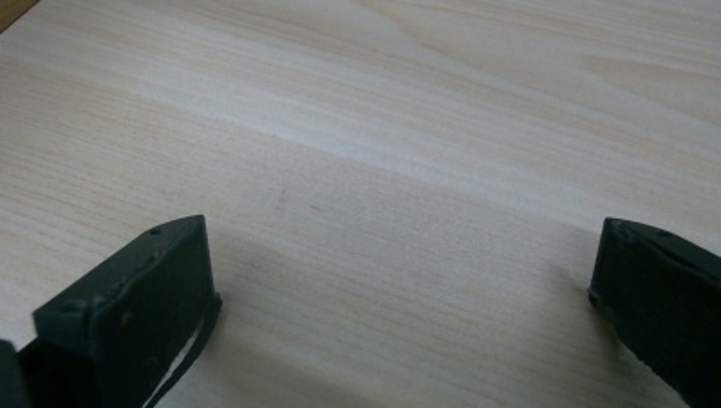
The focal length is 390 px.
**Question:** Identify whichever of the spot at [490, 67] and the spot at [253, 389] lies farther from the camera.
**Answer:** The spot at [490, 67]

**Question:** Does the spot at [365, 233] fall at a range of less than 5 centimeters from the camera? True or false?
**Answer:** False

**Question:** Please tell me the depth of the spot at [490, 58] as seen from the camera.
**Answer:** 13.7 centimeters

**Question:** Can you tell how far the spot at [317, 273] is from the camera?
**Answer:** 10.4 centimeters

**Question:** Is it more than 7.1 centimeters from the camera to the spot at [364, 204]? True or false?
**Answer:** True

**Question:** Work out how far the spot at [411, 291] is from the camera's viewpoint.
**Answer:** 10.1 centimeters

